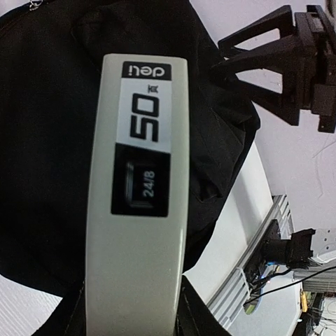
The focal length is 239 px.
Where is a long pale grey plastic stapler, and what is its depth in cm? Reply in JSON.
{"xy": [136, 211], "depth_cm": 6.1}
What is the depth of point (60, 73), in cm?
19.4
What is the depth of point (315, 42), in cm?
10.9
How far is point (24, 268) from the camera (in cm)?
16.5
